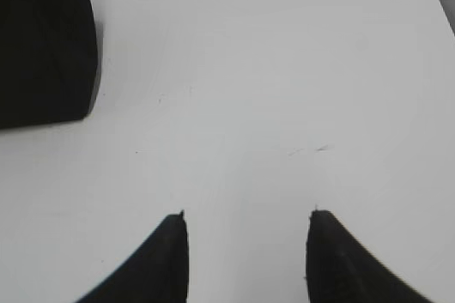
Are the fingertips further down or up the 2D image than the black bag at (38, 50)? down
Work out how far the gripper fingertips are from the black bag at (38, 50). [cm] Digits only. 30.5
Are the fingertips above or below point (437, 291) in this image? above
